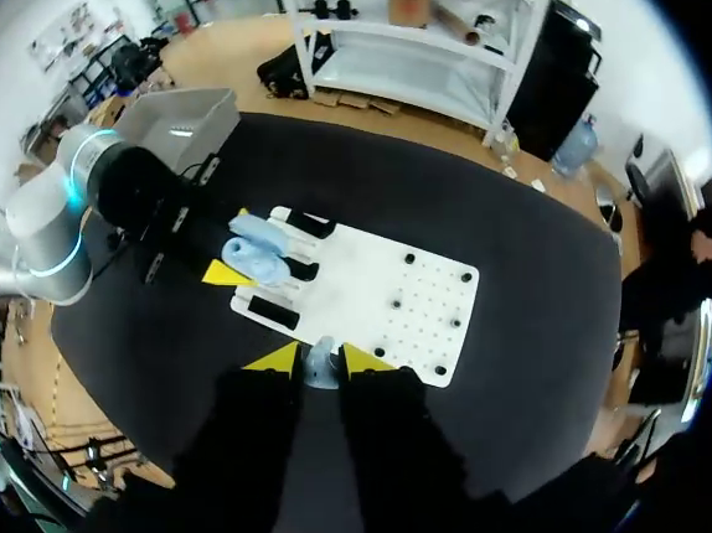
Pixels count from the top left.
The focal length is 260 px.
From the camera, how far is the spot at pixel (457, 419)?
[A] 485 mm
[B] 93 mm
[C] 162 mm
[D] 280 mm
[D] 280 mm
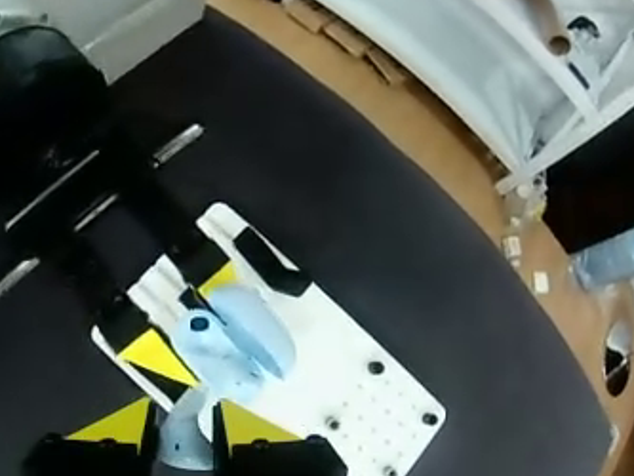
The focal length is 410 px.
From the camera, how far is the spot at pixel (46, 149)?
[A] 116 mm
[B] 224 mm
[A] 116 mm
